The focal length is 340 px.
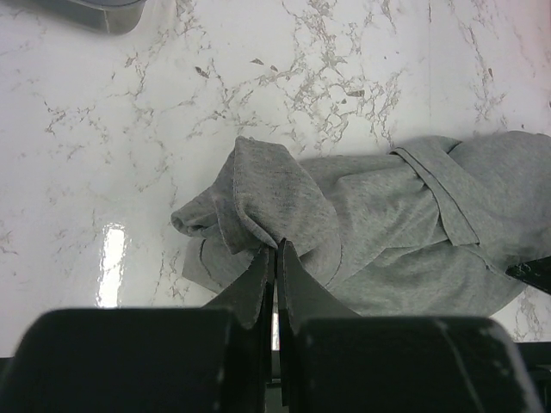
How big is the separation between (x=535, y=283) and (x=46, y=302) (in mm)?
520

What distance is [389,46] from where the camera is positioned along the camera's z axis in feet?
1.431

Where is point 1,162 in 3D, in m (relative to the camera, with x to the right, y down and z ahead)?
(-0.240, -0.039, 0.287)

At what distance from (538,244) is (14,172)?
0.611 meters

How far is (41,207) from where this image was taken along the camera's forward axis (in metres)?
0.292

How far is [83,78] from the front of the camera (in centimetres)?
31.5

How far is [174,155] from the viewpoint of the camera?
33.4 centimetres

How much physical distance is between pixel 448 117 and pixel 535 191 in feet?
0.479

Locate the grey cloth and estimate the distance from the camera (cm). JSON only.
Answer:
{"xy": [387, 233], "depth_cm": 35.1}

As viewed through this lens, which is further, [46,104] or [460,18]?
[460,18]

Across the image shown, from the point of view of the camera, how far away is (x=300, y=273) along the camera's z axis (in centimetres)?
10.5

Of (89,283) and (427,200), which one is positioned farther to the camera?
(427,200)

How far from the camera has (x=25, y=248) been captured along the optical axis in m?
0.285

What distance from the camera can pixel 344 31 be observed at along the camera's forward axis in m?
0.417

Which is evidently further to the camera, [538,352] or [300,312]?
[538,352]

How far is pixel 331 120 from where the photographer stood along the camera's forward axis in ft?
1.298

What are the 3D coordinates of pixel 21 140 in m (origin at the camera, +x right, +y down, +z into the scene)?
(-0.228, -0.059, 0.293)

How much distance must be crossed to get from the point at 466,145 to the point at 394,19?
0.193m
